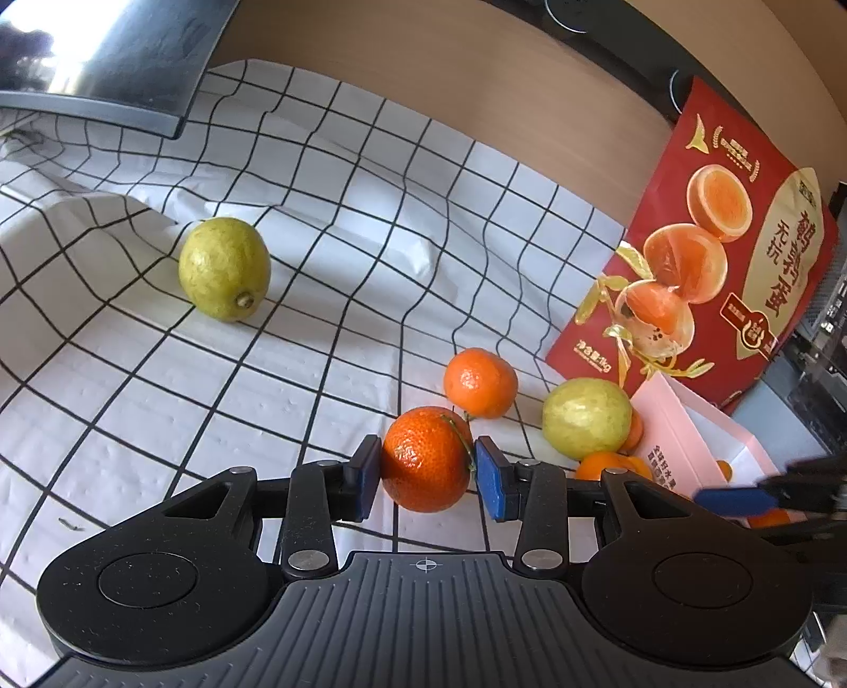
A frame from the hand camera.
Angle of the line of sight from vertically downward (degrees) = 63
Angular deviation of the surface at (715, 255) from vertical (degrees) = 6
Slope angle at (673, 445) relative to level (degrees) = 86
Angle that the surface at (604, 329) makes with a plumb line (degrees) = 2
